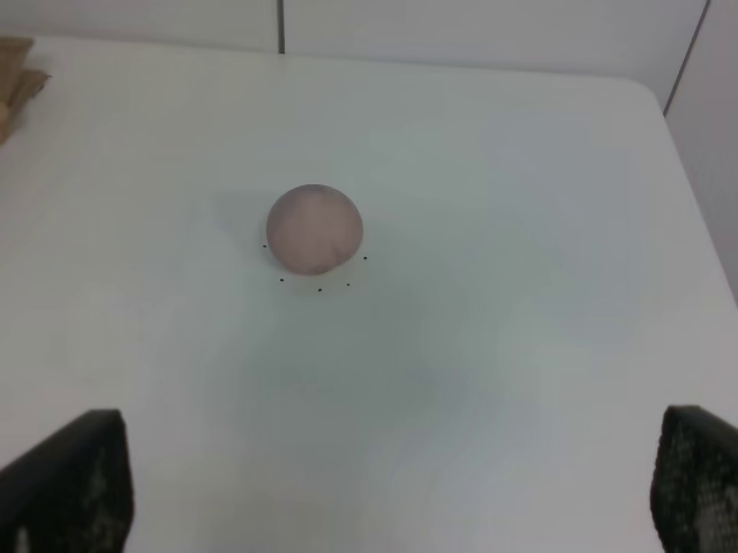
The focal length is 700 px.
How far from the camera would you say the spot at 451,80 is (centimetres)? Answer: Depth: 70.0 cm.
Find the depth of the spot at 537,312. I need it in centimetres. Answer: Estimated at 49.8 cm.
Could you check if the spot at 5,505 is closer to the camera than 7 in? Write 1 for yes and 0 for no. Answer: 1
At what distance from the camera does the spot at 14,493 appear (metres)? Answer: Around 0.086 m.
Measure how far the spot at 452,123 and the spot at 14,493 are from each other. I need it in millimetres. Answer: Approximately 599 mm.
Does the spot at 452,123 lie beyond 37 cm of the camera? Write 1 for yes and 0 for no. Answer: 1
